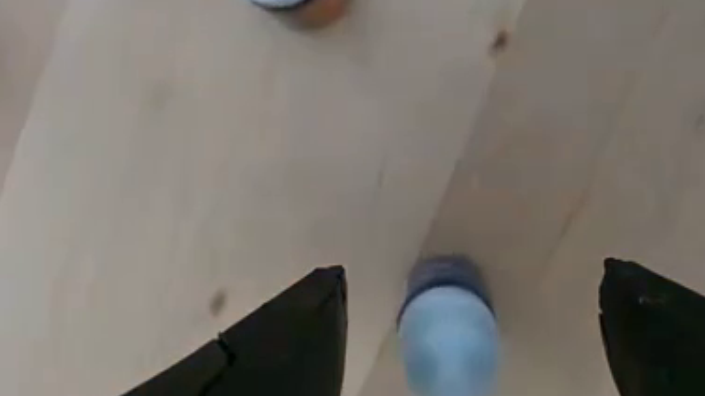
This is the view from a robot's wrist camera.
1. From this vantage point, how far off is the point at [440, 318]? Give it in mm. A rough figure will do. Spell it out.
Ninety-eight millimetres
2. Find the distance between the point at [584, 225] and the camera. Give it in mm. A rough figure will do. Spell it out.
One hundred twenty-eight millimetres
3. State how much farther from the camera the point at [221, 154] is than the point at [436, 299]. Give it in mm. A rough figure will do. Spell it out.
Thirty-five millimetres
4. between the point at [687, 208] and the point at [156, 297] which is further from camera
The point at [156, 297]
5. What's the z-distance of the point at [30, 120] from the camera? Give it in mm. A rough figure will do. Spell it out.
One hundred forty-three millimetres
